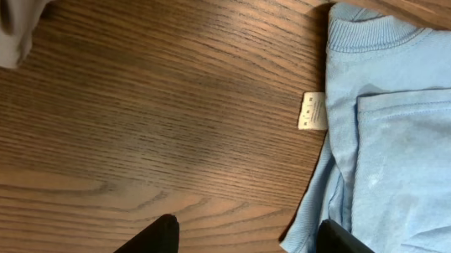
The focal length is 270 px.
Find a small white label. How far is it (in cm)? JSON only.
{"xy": [313, 116], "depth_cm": 18.6}
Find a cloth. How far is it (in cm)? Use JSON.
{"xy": [413, 183], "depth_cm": 19.7}
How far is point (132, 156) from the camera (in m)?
0.179
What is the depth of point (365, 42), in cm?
15.5
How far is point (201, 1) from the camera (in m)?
0.147
